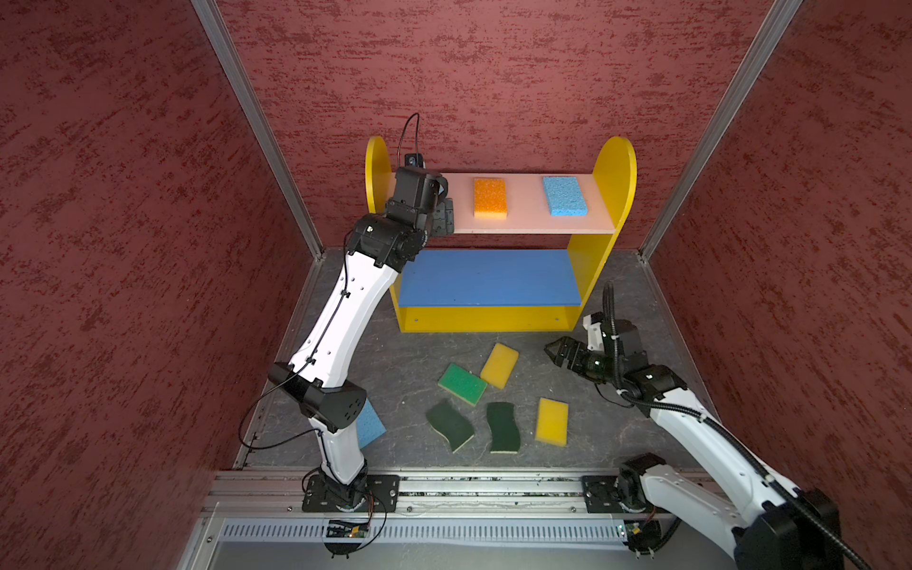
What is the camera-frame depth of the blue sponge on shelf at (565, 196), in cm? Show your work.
Edge pixels: (546, 196), (584, 196)
Actual span ≈ 8.3 cm
Span in the image = 584 - 546 = 38 px
Focal length ≈ 340 px
Depth = focal length · actual span / span in the image = 340 · 8.3 / 38 = 74.3 cm
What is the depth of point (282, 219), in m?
1.052
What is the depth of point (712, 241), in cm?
94.6
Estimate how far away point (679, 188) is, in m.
1.042
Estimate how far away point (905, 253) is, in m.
0.529
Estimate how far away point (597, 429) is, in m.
0.857
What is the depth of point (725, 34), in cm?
76.0
